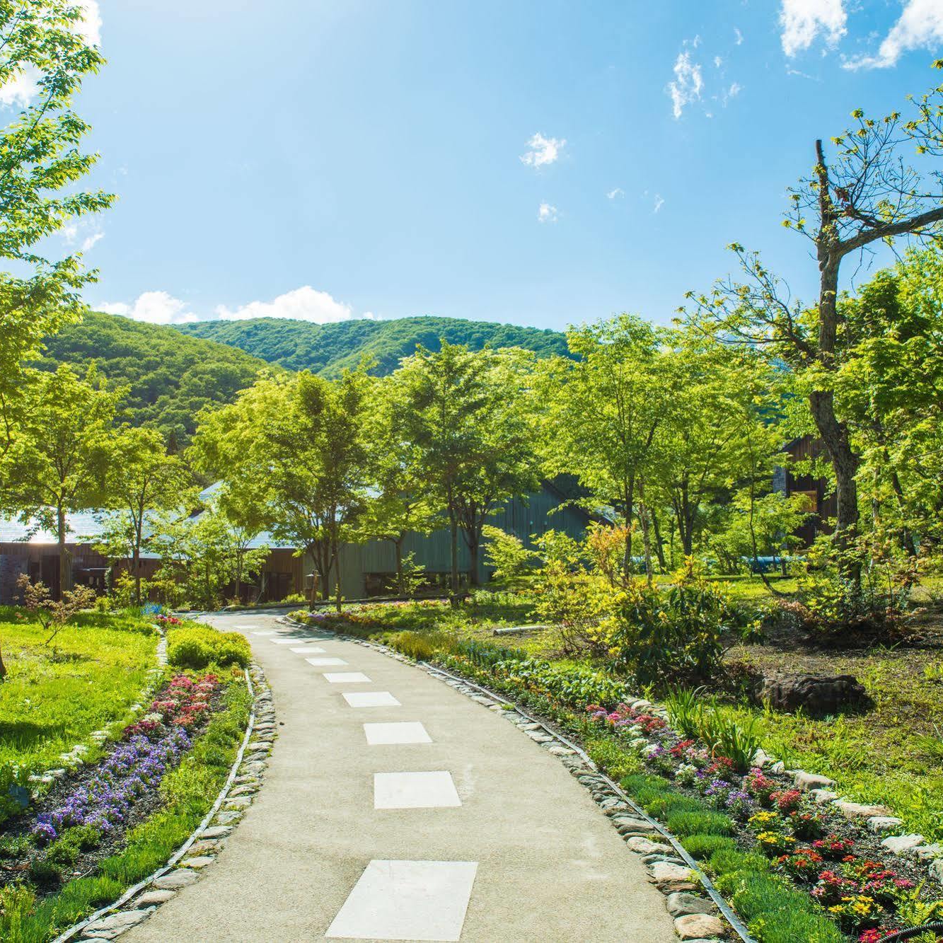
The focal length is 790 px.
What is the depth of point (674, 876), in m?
4.434
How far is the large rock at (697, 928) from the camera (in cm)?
385.2
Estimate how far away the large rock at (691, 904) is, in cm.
411.7
